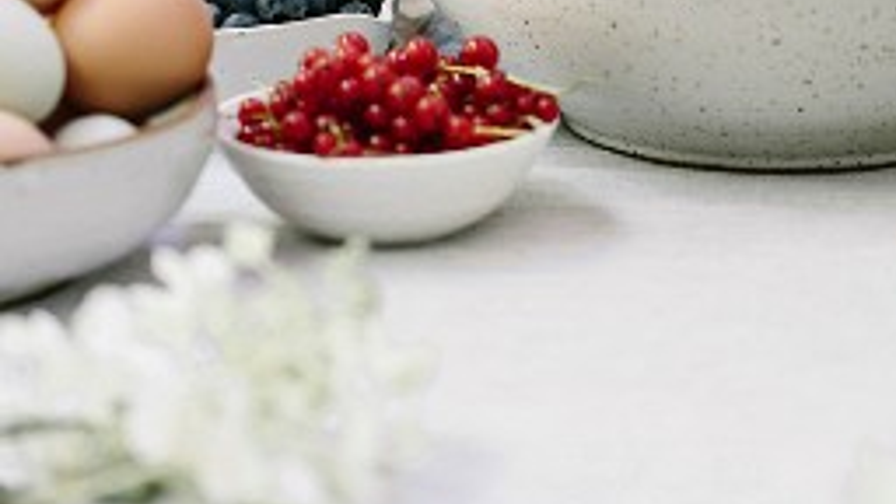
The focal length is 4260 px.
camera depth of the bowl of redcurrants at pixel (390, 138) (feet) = 5
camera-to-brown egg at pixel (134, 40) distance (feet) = 5
